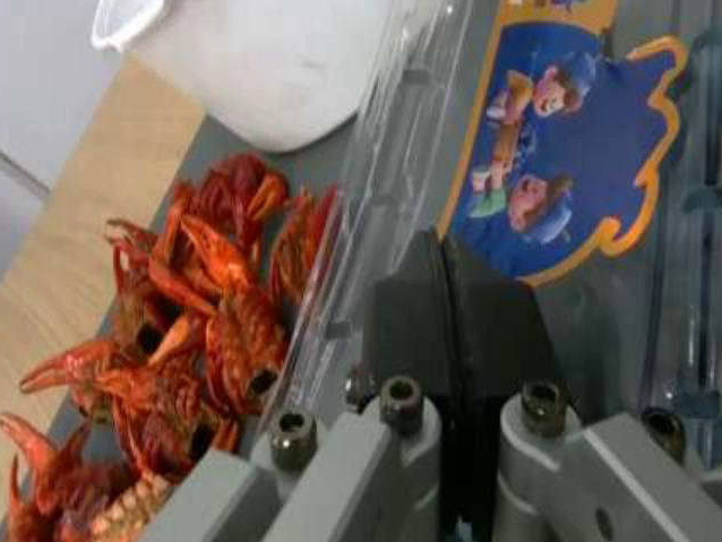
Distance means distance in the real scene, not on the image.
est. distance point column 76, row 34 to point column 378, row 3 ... 0.951 m
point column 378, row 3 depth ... 0.237 m
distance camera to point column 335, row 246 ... 0.221 m
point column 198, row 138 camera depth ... 0.409 m
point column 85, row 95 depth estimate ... 1.032 m
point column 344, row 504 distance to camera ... 0.072 m
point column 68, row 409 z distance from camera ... 0.365 m
